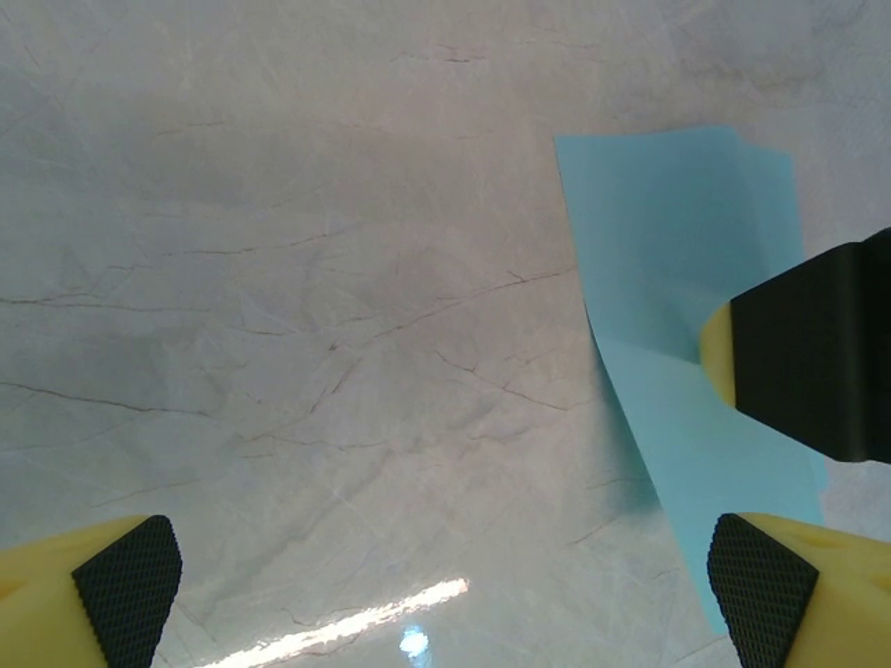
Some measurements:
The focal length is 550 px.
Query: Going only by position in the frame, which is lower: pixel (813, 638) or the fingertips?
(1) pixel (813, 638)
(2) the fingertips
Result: (1) pixel (813, 638)
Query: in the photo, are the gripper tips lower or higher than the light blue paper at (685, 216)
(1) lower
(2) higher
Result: (1) lower
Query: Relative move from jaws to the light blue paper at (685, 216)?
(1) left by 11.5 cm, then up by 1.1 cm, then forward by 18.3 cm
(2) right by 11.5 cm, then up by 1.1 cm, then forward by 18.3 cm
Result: (2) right by 11.5 cm, then up by 1.1 cm, then forward by 18.3 cm
